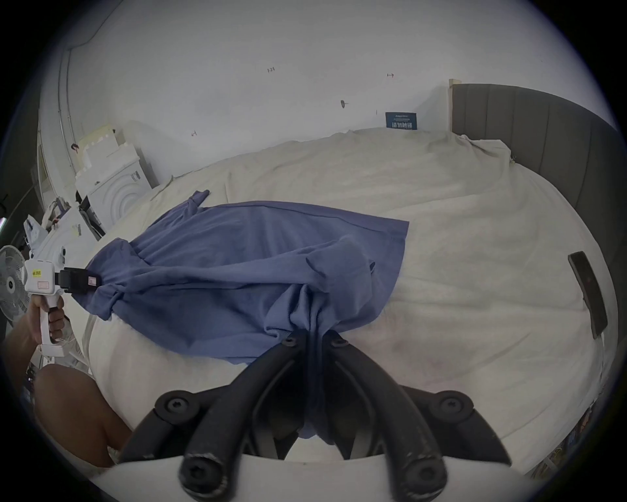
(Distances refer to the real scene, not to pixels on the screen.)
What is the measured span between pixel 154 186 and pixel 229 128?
0.96 meters

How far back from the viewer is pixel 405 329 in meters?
0.14

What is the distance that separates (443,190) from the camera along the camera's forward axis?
0.27 metres

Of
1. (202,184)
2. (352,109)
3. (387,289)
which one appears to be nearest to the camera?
(387,289)

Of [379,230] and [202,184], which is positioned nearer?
[379,230]

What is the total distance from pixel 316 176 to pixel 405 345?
371 millimetres

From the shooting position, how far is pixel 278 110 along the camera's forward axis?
827 mm

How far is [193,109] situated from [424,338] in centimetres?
149.7

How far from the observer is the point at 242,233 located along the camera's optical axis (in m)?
0.25

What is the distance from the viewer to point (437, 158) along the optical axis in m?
0.38

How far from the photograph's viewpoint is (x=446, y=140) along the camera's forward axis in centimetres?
49.6

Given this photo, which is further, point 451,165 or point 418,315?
point 451,165

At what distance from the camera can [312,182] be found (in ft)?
1.25

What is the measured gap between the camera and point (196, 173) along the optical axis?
2.849 ft

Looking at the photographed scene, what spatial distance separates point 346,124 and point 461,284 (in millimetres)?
1002

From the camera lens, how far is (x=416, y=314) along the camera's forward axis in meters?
0.15

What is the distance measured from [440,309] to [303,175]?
0.38 m

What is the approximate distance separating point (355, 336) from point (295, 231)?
0.466 feet

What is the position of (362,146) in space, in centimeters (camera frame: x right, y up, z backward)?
(16.1, 34.5, -53.8)

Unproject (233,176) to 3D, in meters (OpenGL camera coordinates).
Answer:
(-0.265, 0.249, -0.551)

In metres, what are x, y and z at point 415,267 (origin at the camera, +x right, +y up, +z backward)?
(0.113, -0.018, -0.184)

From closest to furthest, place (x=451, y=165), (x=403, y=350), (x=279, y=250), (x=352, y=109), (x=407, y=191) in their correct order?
(x=403, y=350) < (x=279, y=250) < (x=407, y=191) < (x=451, y=165) < (x=352, y=109)

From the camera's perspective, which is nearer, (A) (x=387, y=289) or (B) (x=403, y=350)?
(B) (x=403, y=350)
